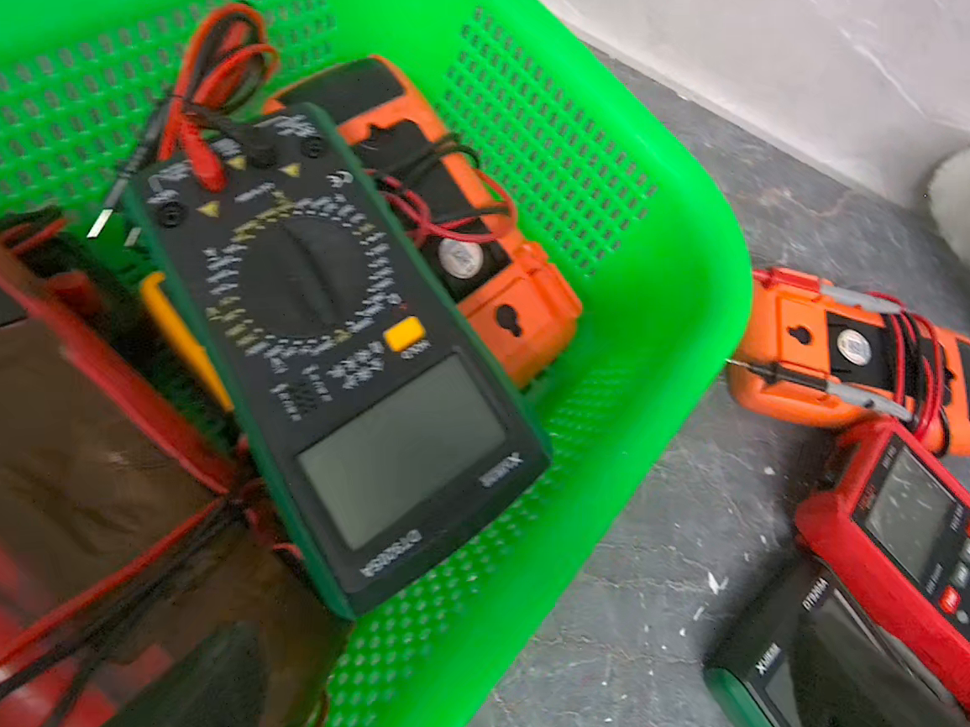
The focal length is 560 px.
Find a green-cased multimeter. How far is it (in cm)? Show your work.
Position in the image: (396, 440)
Edges: (241, 138), (450, 552)
Size in pixels = √((450 - 241)² + (552 - 138)²) = 464 px
Physical size ≈ 15.7 cm
Depth = focal length · physical size / size in pixels = 560 · 15.7 / 464 = 18.9 cm
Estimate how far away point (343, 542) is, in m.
0.179
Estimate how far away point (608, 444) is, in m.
0.200
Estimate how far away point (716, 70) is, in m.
0.463
